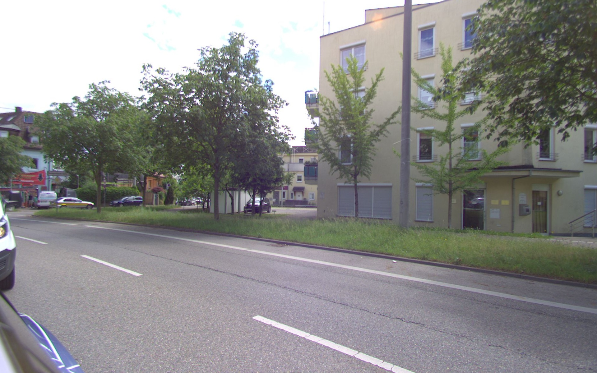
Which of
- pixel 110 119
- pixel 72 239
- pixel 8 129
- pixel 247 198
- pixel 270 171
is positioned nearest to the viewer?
pixel 72 239

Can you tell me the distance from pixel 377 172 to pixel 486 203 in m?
5.83

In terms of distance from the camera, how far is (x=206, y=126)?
12.0 m

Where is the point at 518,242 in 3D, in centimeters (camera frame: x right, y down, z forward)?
(591, 146, 815)

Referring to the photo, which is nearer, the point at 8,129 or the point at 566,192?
the point at 566,192

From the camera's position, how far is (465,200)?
53.5 feet

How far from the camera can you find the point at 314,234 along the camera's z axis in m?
10.4

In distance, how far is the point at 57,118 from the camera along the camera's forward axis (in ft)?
66.7

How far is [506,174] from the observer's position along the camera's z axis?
14133mm

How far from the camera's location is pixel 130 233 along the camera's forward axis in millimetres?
12674

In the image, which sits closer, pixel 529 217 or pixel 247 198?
pixel 529 217

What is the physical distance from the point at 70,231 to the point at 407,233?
13.3m

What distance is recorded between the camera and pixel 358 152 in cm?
1614

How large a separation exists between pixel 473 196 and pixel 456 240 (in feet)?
29.0

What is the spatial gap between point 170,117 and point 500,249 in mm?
11787

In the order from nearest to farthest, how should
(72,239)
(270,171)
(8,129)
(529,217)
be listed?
(72,239) < (270,171) < (529,217) < (8,129)

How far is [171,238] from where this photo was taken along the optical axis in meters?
11.0

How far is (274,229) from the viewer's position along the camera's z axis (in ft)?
39.2

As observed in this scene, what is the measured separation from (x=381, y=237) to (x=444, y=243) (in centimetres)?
167

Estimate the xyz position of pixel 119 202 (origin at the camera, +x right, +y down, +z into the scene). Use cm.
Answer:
(-2150, 209, 3823)

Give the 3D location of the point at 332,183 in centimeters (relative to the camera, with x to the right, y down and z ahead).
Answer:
(255, -13, 2041)

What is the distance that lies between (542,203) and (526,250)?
10.9 m

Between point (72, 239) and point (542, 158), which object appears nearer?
point (72, 239)
